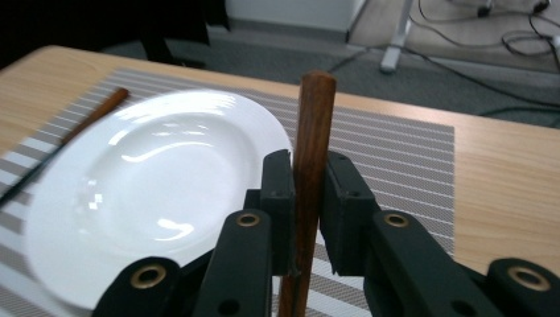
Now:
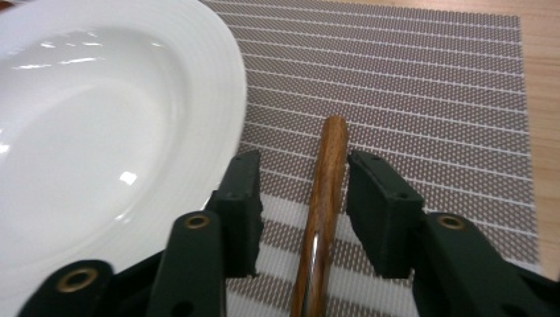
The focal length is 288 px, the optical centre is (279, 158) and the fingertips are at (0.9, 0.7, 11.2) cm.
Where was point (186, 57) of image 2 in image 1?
[256, 140]
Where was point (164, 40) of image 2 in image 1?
[241, 127]
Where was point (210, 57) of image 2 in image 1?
[270, 140]
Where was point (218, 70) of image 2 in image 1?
[275, 148]
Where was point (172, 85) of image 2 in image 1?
[245, 155]
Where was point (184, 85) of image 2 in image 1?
[254, 156]
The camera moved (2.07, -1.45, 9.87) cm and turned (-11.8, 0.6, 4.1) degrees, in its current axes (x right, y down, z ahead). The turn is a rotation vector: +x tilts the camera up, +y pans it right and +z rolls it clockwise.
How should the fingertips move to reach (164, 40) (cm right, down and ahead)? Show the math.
Match in image 1: (241, 127)
Lens distortion: small
With the camera's turn undone = (241, 127) rotated by (11.8, -0.6, -4.1) degrees = (232, 68)
Shift in x = 232 - 164 = 68 px
Pixels from centre = 232 - 279 = -47 px
Depth = (focal length * move right - pixels from centre * move ahead) / shift = (288 * 2.07 - (-47) * 9.87) / 68 = (596.16 - (-463.89)) / 68 = 1060.05 / 68 = 15.6 cm
Right of the camera = (x - centre x) * depth / focal length = (164 - 279) * 15.6 / 288 = -6.2 cm
Down from the camera = (y - centre y) * depth / focal length = (40 - 158) * 15.6 / 288 = -6.4 cm
Offset = (right, down, depth) - fingertips = (-6.2, -6.4, 15.6) - (0.9, 0.7, 11.2) = (-7.1, -7.1, 4.4) cm
Is that point where the fingertips would close? no
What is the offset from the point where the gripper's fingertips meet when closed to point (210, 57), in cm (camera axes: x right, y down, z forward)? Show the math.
Match in image 1: (270, 140)
Lens distortion: small
With the camera's turn undone = (270, 140) rotated by (11.8, -0.6, -4.1) degrees = (263, 80)
Shift in x = 263 - 210 = 53 px
Pixels from centre = 263 - 279 = -16 px
Depth = (focal length * move right - pixels from centre * move ahead) / shift = (288 * 2.07 - (-16) * 9.87) / 53 = (596.16 - (-157.92)) / 53 = 754.08 / 53 = 14.2 cm
Right of the camera = (x - centre x) * depth / focal length = (210 - 279) * 14.2 / 288 = -3.4 cm
Down from the camera = (y - centre y) * depth / focal length = (57 - 158) * 14.2 / 288 = -5.0 cm
Offset = (right, down, depth) - fingertips = (-3.4, -5.0, 14.2) - (0.9, 0.7, 11.2) = (-4.3, -5.7, 3.0) cm
Is that point where the fingertips would close? no
